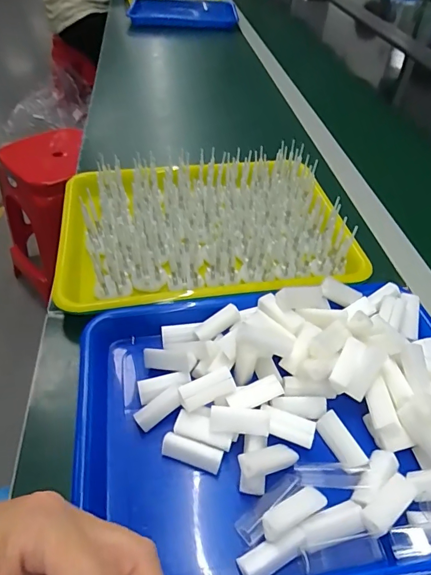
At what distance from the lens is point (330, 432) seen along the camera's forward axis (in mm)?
329

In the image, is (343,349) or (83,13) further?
(83,13)

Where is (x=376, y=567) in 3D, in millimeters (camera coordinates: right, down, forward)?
(101, 176, 265)

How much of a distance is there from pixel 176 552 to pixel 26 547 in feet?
0.453

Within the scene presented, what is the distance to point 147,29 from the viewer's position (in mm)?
1068

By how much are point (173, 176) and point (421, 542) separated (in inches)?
19.10

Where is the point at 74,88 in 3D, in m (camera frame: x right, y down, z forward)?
(-0.574, -0.813, 1.667)

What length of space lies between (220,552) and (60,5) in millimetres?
1772

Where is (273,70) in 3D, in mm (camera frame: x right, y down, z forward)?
(179, -671, 1267)

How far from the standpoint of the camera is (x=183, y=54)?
101.6 centimetres

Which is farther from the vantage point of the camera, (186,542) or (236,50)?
(236,50)

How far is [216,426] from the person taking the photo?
1.049ft

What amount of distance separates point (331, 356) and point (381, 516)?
117 mm

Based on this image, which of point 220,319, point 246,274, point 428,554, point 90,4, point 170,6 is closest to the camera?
point 428,554

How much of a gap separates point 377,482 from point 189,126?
117.1cm

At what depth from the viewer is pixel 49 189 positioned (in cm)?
101.6

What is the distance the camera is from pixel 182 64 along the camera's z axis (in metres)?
1.042

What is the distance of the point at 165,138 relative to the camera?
4.215 ft

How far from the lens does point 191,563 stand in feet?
0.902

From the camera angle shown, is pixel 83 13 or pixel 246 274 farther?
pixel 83 13

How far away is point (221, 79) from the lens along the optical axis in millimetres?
1173

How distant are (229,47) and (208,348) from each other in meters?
1.003

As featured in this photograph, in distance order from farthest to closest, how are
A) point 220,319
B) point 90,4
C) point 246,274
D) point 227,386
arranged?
point 90,4 → point 246,274 → point 220,319 → point 227,386
